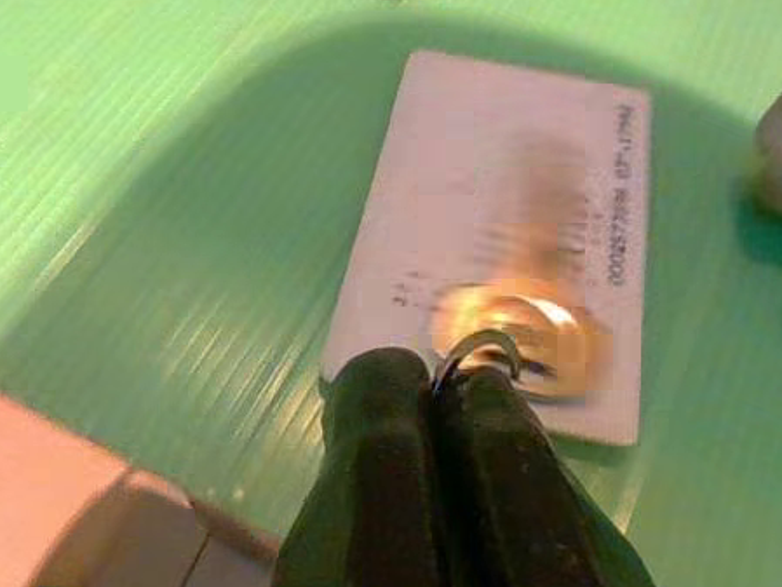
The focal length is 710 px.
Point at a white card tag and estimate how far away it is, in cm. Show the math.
Position in the image: (498, 154)
Edge pixels: (367, 207), (643, 271)
Apparent span = √((643 - 367)² + (271 - 207)²) = 283 px
Actual span ≈ 4.8 cm
Distance from the camera = focal length × actual span / apparent span = 710 × 4.8 / 283 = 12.0 cm
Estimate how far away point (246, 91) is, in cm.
14.6
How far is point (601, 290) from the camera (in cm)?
11.6
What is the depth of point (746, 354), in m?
0.120
